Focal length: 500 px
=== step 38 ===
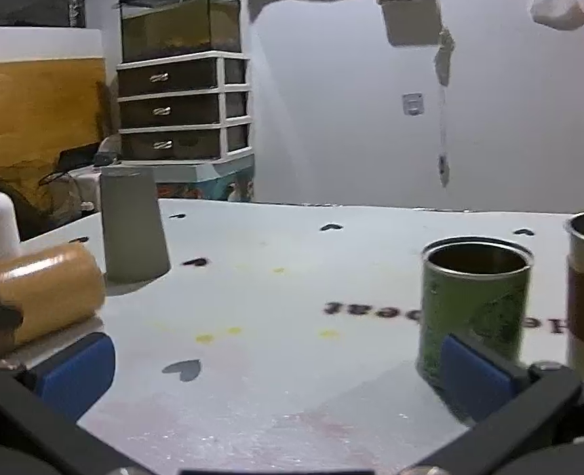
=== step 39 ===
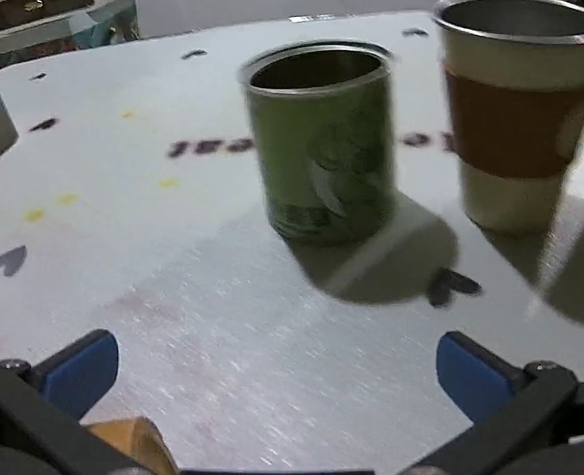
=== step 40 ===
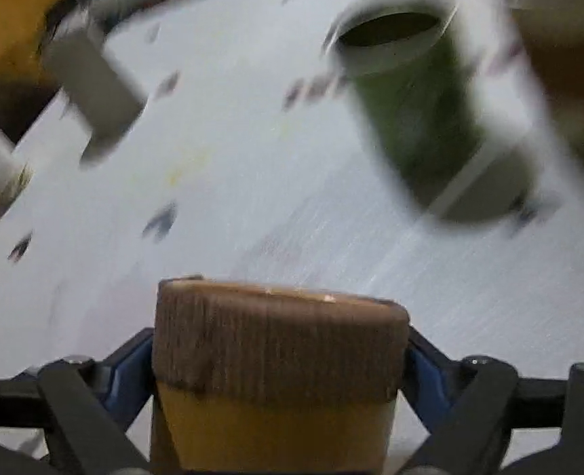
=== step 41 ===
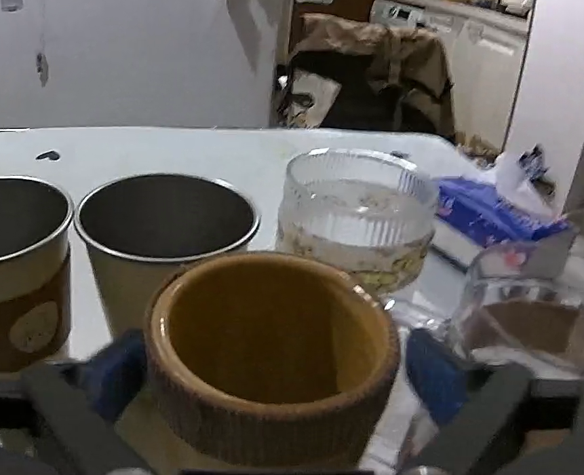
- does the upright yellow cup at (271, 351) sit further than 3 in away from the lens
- Yes.
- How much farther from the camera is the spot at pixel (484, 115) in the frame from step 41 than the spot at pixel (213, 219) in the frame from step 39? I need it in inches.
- 66.6 in.
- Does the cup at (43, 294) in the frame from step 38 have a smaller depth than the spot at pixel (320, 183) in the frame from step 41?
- No.
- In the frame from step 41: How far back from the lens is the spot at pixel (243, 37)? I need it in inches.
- 44.0 in.
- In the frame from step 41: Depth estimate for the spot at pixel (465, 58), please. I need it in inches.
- 80.4 in.
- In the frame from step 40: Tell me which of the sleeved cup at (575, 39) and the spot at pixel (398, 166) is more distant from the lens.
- The spot at pixel (398, 166).
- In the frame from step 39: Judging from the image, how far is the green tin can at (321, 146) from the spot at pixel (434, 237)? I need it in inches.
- 2.9 in.
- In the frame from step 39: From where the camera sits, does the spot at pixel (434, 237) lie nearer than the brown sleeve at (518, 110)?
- No.
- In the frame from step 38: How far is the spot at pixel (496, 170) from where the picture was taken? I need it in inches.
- 47.2 in.
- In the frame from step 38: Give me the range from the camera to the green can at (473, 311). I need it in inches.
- 10.7 in.
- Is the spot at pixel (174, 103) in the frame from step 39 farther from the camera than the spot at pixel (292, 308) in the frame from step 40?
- Yes.
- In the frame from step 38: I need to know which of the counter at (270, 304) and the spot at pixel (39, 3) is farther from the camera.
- The spot at pixel (39, 3).
